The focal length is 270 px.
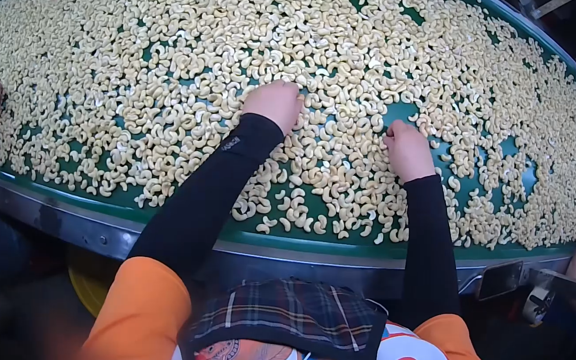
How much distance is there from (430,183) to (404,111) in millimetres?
161

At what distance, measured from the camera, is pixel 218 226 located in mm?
345

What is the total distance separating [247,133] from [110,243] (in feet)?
1.035

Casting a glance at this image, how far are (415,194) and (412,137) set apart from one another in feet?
0.286

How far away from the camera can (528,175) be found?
1.611ft

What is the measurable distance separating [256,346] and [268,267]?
0.238 meters

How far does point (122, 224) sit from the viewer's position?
40.5 centimetres

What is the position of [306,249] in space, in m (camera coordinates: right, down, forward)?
(0.030, 0.114, 0.435)

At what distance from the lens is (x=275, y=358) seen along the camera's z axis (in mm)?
188

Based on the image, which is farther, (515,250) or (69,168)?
(515,250)

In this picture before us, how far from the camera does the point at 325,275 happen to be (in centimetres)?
41.9

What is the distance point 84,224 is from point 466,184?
0.752 m

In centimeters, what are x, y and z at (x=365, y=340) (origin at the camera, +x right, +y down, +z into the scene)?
(7.2, 14.8, 21.2)

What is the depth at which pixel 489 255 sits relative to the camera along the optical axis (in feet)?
1.525

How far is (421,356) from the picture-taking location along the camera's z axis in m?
0.185

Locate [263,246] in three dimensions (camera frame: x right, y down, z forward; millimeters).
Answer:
(-39, 108, 429)

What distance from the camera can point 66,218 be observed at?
0.387 meters

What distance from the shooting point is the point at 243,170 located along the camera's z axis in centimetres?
35.0

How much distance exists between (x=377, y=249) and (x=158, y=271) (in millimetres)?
353
